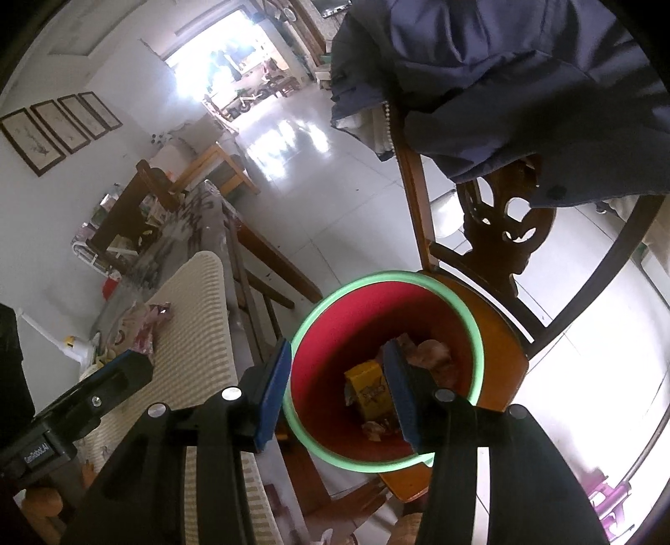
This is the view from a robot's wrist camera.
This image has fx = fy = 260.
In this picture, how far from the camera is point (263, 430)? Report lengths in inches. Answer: Roughly 3 inches.
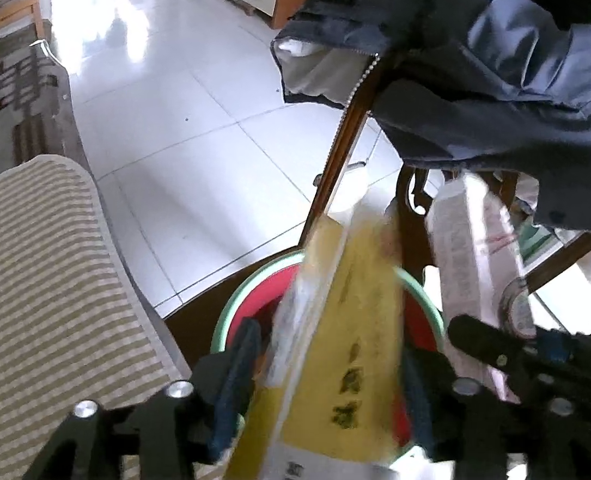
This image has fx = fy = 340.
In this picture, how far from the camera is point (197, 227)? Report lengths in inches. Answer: Roughly 45 inches.
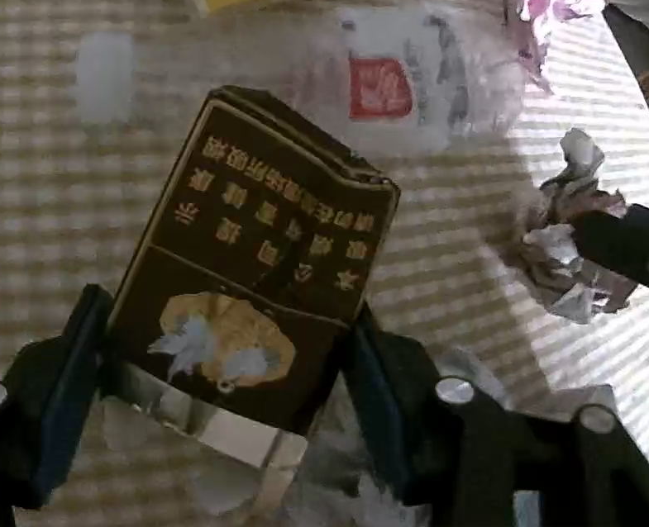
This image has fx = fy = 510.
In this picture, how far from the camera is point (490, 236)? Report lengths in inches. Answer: Roughly 9 inches.
